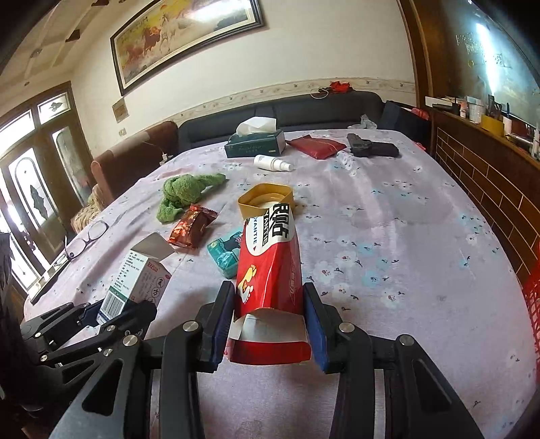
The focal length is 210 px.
the point at (374, 113) camera depth: 112 centimeters
lens-to-point at (189, 333) distance: 7 centimeters
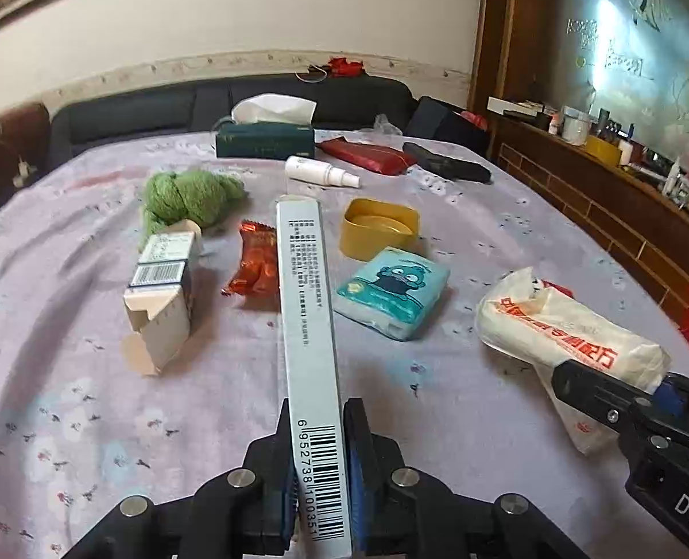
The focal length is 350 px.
the point at (72, 136) camera depth: 123 centimeters
lens-to-point at (284, 470) distance: 8 centimeters
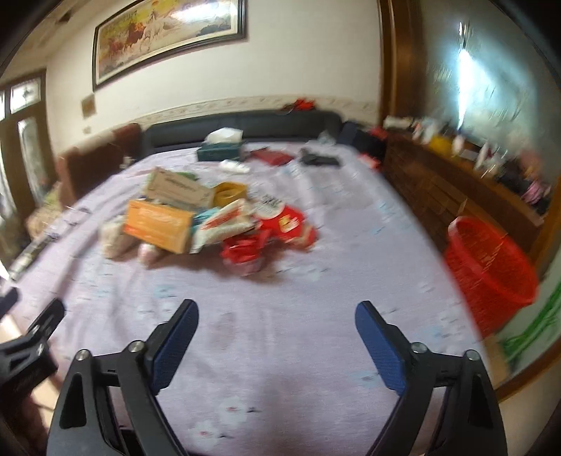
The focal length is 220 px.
the point at (137, 167) camera depth: 67 centimeters
lens-to-point at (298, 185) distance: 45 centimeters
